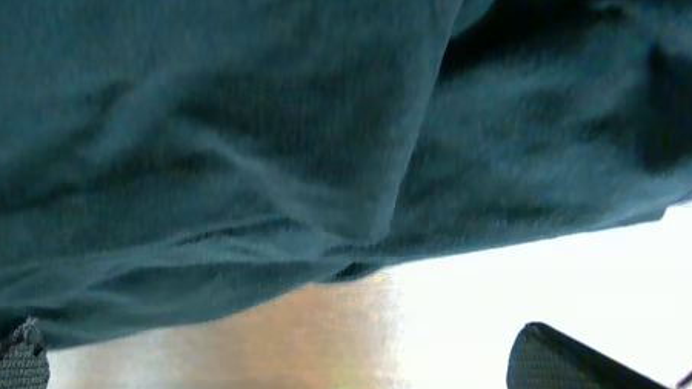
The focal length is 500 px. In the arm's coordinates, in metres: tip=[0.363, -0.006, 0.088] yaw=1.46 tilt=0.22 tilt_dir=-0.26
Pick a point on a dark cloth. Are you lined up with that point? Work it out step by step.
Dark cloth: pixel (231, 94)
Spot straight below the gripper: (287, 106)
Error right in the image ≈ -0.018 m
Error up in the image ≈ 0.002 m
Image right, in the arm's axes = (cos(yaw), sin(yaw)) = (cos(1.46), sin(1.46)) = (0.111, 0.994)
Image up, in the arm's axes = (-sin(yaw), cos(yaw)) = (-0.994, 0.111)
Move = error right × image right + error up × image up = -0.018 × (0.111, 0.994) + 0.002 × (-0.994, 0.111) = (-0.004, -0.018) m
Goal = tip + move = (0.363, -0.006) + (-0.004, -0.018) = (0.359, -0.024) m
Distance to move = √((-0.004)² + (-0.018)²) = 0.018 m
Lined up (within 0.02 m)? 0.018 < 0.02, so yes
